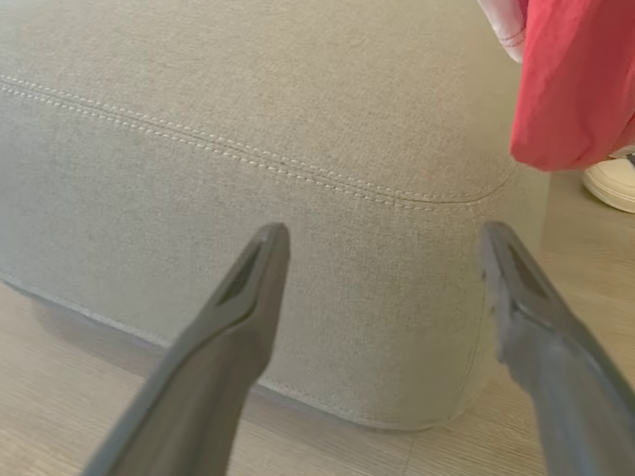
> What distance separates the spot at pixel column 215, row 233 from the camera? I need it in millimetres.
around 358 mm
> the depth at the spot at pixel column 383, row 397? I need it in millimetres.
around 399 mm
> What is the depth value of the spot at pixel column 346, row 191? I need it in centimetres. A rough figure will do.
around 31 cm
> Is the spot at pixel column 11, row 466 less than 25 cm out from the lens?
no
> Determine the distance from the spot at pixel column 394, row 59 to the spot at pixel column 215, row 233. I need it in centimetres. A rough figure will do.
around 19 cm
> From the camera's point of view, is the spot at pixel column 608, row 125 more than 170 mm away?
yes
